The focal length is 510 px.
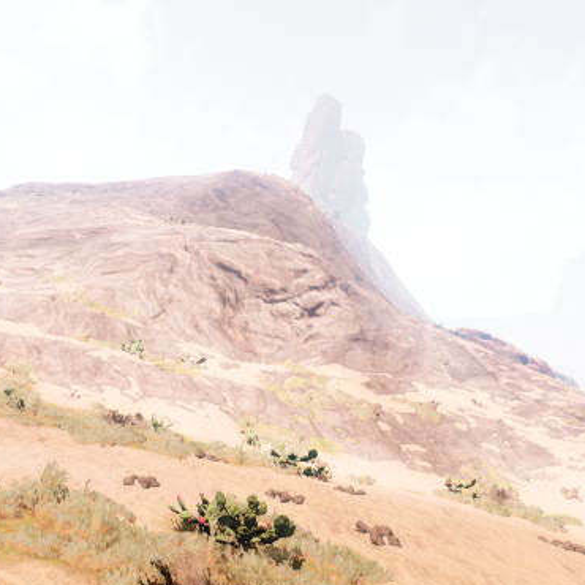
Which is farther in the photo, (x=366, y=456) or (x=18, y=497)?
(x=366, y=456)

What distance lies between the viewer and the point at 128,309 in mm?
20902

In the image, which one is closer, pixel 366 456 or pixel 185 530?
pixel 185 530

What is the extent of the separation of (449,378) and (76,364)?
1638 centimetres

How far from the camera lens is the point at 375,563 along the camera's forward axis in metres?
6.18

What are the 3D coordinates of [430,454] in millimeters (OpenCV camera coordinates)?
(4191, 4980, 17127)

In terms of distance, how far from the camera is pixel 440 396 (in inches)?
856

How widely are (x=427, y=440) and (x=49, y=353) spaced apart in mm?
12472

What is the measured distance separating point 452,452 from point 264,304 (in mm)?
11783

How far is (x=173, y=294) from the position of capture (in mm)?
23168

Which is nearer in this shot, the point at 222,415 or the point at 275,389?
the point at 222,415

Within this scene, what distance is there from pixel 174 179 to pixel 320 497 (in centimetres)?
4458

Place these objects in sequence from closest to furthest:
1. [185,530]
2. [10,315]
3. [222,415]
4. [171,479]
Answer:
[185,530]
[171,479]
[222,415]
[10,315]

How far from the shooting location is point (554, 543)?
11.0 m

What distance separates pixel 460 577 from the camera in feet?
22.5

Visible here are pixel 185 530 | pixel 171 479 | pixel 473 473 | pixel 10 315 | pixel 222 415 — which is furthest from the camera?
pixel 10 315

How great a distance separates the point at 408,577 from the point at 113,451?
541 cm

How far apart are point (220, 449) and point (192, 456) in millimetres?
1930

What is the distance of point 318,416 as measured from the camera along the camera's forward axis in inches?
677

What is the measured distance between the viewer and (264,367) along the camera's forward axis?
63.9 feet

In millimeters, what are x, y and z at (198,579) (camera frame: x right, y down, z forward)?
(-535, 1555, 2907)

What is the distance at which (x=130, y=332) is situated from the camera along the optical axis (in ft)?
62.2

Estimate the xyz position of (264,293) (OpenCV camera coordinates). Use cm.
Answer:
(-158, -2, 2662)
